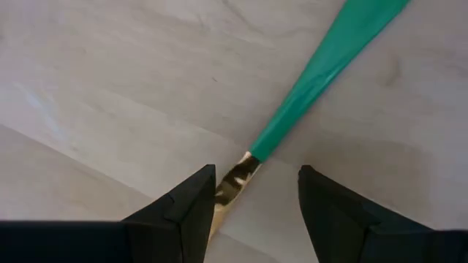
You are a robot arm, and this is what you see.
In the left-right direction, the teal handle is displaced from the claw by 0.046 m right.
Depth-wise, along the approach, the teal handle lies in front of the fingers by 0.019 m.
According to the wrist camera, the teal handle sits relative to the claw's center line at 0.068 m up.
